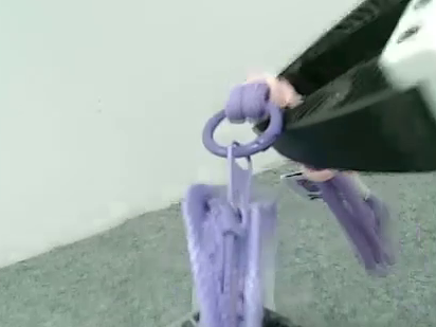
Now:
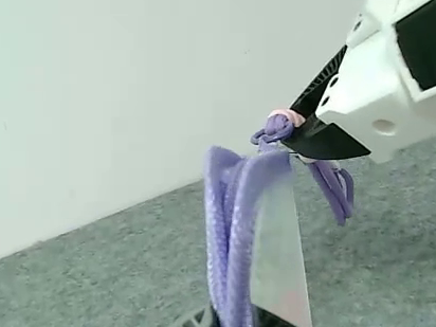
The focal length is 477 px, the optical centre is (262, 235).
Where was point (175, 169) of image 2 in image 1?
[2, 242]
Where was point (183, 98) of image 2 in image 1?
[14, 160]
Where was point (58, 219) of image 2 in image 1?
out of view
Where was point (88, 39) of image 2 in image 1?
out of view
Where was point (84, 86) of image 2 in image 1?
out of view
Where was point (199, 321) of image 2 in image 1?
on the gripper
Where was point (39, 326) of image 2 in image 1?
out of view
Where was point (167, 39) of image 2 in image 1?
out of view
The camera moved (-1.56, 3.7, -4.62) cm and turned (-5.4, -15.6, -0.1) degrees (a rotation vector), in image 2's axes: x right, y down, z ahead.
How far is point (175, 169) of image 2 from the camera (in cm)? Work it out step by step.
Match in image 1: (2, 242)
Lens distortion: small
Without the rotation = (2, 242) rotated by (5.4, 15.6, 0.1) degrees = (152, 198)
Parallax in y = 198 - 169 = 29 px
Pixels from centre = 198 - 235 = -37 px
Depth = (focal length * move down - pixels from centre * move ahead) / parallax = (477 * 3.7 - (-37) * (-4.62)) / 29 = (1764.9 - 170.94) / 29 = 1593.96 / 29 = 55.0 cm
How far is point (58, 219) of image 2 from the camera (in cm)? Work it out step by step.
Match in image 1: out of view, so can't triangulate
Depth: about 51.0 cm
